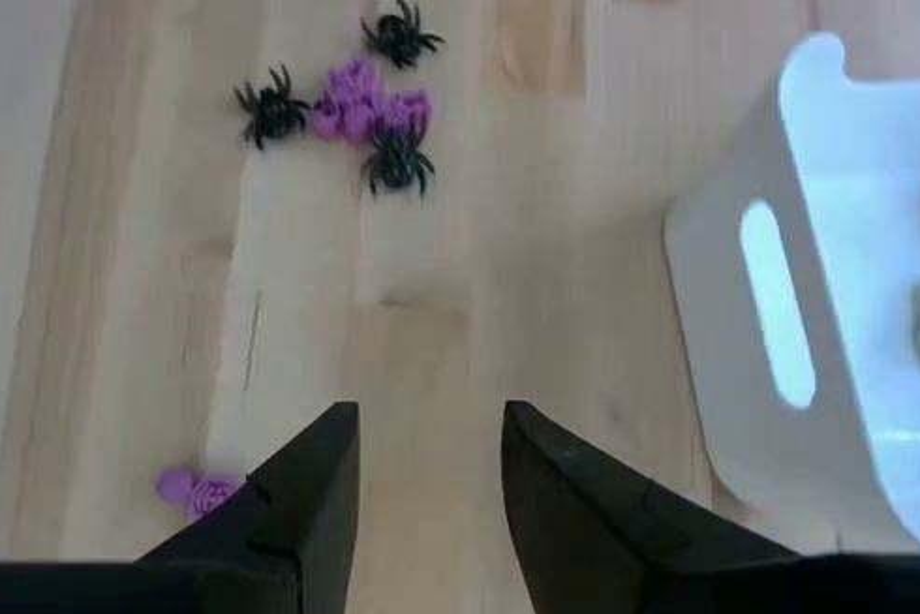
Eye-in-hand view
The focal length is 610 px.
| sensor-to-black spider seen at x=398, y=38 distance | 24.6 centimetres |
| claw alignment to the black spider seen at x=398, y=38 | 0.5 centimetres to the left / 8.1 centimetres up |
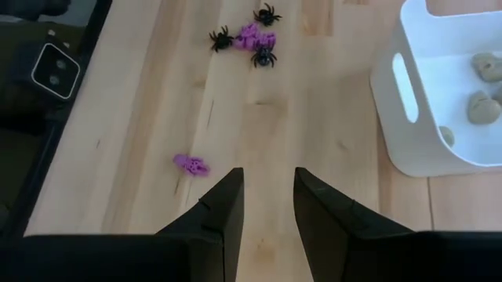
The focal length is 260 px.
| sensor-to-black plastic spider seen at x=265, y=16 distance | 29.4 centimetres |
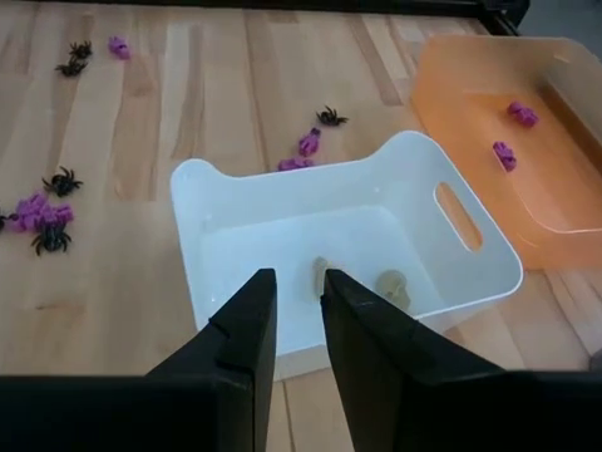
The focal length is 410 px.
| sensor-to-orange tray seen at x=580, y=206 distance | 38.7 centimetres |
